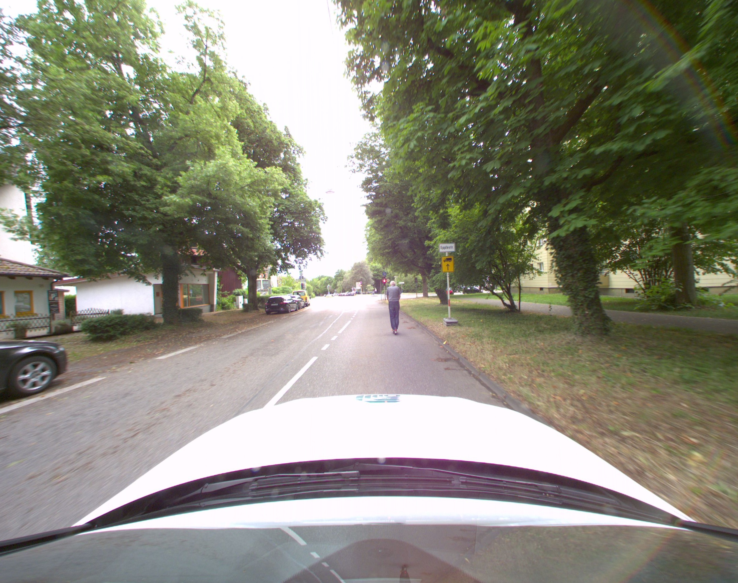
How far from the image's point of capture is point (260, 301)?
24707mm

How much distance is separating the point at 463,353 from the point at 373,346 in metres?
2.54

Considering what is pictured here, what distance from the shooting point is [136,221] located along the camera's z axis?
1146cm

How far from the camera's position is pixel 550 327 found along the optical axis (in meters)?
8.02

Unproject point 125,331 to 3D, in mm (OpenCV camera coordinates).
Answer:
(-9133, 1526, 10160)

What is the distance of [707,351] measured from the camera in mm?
4684

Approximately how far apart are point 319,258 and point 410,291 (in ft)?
162

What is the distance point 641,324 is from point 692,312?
3.84 meters

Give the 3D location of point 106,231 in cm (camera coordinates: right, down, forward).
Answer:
(-1104, -239, 1137)

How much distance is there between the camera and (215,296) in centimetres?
2627

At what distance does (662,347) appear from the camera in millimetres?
4995

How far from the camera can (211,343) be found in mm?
8711

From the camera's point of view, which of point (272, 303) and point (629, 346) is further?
point (272, 303)

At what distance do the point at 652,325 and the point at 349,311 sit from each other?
1712 centimetres

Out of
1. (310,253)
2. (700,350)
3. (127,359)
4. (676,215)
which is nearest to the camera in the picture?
(676,215)

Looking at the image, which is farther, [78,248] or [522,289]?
[522,289]

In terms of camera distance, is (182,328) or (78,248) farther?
(182,328)

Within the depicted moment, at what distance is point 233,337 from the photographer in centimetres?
988

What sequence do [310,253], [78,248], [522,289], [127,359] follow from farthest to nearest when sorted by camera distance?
[310,253] > [522,289] > [78,248] > [127,359]

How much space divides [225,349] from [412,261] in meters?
15.2

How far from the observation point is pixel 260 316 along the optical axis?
19.5 metres

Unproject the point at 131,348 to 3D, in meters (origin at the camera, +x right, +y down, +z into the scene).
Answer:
(-7.64, 1.80, 8.69)

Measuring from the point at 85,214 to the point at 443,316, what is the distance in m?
13.8
